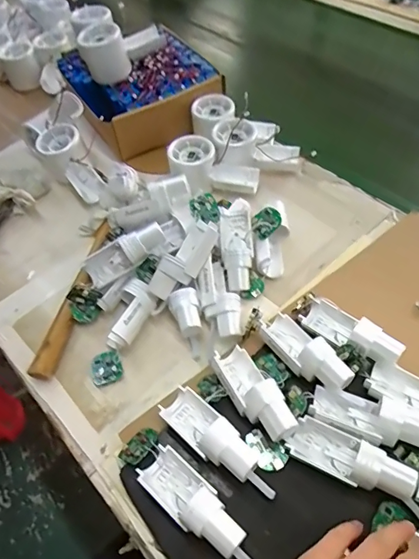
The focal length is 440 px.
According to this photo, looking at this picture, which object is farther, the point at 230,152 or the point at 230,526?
the point at 230,152

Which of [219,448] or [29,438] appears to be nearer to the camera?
[219,448]

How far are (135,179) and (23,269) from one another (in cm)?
16.9

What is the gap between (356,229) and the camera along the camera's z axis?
1.708 feet

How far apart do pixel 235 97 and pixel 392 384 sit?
1.057 metres

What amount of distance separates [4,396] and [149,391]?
83.4 cm

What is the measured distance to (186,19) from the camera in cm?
128.8

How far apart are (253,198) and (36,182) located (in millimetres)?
283

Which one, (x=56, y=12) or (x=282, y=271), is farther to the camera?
(x=56, y=12)

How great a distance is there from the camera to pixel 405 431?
13.07 inches

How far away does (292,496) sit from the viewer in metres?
0.341

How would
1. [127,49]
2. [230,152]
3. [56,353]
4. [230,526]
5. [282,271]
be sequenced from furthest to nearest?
[127,49] > [230,152] > [282,271] > [56,353] > [230,526]

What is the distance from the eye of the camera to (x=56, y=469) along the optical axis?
3.478ft

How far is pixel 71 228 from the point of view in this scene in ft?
1.804

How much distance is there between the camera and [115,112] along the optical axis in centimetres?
59.4

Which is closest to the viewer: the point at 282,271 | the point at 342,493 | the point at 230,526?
the point at 230,526

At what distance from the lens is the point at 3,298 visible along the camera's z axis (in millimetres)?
495

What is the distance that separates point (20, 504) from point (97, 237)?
2.699 feet

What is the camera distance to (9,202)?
0.559 meters

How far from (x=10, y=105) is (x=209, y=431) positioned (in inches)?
26.52

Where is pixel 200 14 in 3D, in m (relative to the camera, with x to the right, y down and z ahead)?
(-0.025, -0.785, 1.294)

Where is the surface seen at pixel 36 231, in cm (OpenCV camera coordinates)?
(-22.0, -6.1, 55.6)

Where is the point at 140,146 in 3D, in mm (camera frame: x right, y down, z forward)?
(-97, -189, 621)
